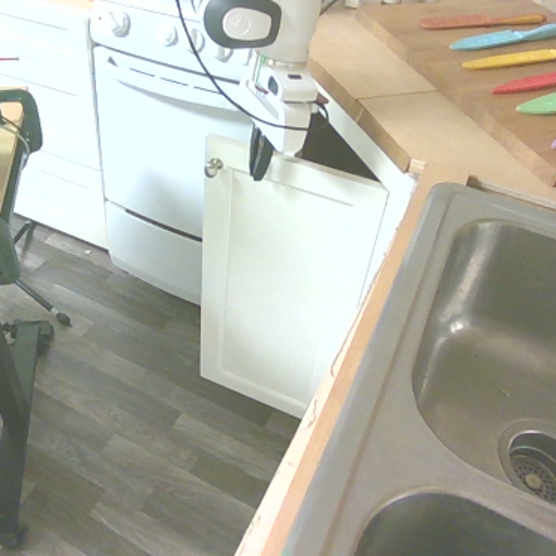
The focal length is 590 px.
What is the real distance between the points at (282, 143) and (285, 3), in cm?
19.8
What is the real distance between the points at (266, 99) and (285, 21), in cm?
13.5
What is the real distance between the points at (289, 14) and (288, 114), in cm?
14.1
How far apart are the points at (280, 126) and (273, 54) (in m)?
0.107
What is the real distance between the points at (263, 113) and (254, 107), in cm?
3.8
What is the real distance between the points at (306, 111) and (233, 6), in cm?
18.5
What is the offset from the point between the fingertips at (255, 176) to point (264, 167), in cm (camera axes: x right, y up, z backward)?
1.4, 1.4, 2.0
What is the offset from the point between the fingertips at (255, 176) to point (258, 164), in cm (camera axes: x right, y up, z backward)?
0.3, 1.9, 2.8
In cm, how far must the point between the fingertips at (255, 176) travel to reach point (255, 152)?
4.8
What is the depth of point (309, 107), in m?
0.871
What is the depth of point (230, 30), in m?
0.820
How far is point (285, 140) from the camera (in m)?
0.873
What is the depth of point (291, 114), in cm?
86.0
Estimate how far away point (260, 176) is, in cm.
101.0
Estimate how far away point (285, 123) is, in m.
0.861
